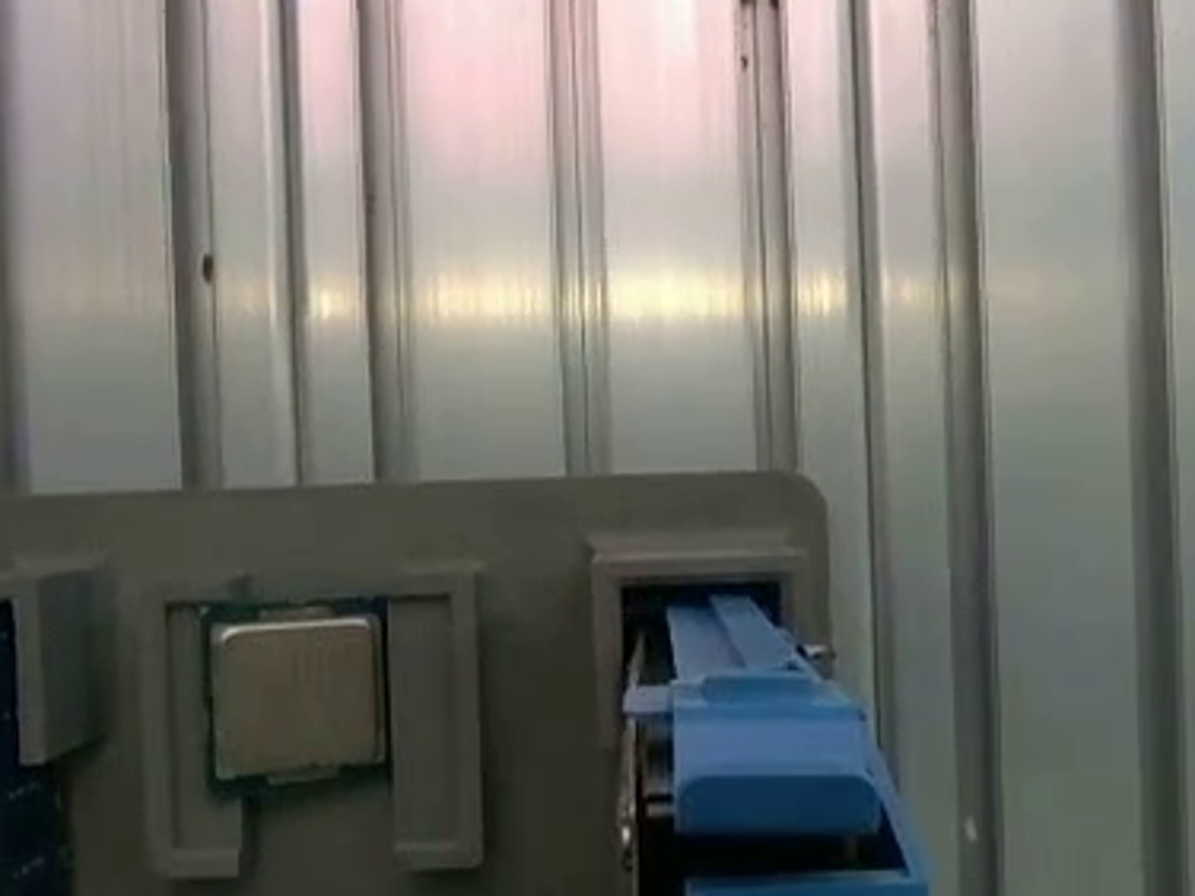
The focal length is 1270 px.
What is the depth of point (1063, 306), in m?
0.269
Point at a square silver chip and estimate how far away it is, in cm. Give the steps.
Location: (297, 706)
Opposite edges: (211, 695), (379, 695)
Apparent size = 379 − 211 = 168 px
Real size ≈ 3.2 cm
Depth = focal length × real size / apparent size = 1270 × 3.2 / 168 = 24.2 cm
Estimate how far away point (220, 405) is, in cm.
26.3
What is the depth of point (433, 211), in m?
0.264
